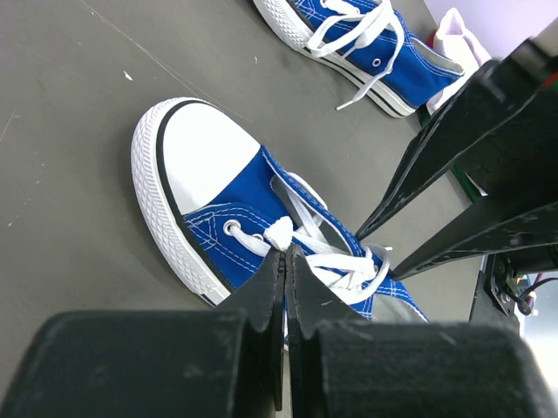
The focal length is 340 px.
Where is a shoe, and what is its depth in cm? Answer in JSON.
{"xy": [220, 204], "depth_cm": 17.9}
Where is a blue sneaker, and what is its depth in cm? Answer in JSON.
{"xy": [361, 38], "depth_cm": 29.9}
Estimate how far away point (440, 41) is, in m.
0.470
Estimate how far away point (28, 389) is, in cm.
3.0
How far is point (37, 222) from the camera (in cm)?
16.0
